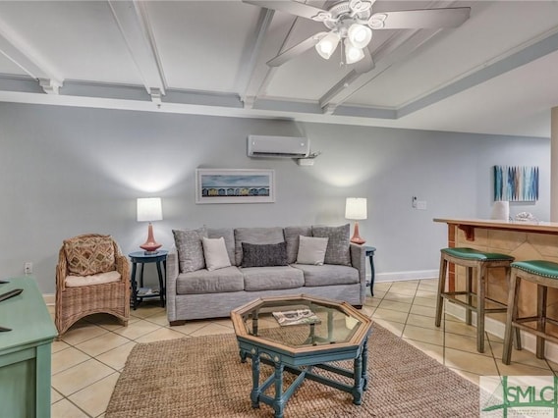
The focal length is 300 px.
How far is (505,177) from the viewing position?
518cm

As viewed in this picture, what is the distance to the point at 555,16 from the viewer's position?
7.14 feet

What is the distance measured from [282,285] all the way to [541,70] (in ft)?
9.93

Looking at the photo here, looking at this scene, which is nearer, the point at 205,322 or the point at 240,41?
the point at 240,41

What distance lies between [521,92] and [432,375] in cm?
300

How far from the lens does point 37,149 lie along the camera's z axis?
11.1ft

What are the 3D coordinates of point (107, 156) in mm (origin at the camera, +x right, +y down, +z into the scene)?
(-2088, -640, 3586)

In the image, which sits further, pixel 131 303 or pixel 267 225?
pixel 267 225

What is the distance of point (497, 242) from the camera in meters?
2.82

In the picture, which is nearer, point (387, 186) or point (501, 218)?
point (501, 218)

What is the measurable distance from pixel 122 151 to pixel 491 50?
3.91 m

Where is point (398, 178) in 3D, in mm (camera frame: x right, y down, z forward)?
(1812, -473, 4693)

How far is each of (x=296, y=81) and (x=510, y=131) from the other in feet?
12.7

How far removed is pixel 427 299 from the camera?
3.77 metres

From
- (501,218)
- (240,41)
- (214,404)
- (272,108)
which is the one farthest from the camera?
(272,108)

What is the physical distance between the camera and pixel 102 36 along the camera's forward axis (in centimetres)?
230

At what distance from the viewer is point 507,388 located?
1.98 meters

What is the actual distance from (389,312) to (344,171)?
6.64 feet

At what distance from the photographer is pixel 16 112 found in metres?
3.29

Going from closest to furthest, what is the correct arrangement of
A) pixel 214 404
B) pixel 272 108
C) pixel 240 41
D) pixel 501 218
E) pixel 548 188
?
pixel 214 404, pixel 240 41, pixel 501 218, pixel 272 108, pixel 548 188

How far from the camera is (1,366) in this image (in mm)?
916

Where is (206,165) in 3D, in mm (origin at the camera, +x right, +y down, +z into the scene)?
(-949, -572, 3913)

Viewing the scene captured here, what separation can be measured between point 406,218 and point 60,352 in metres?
4.53
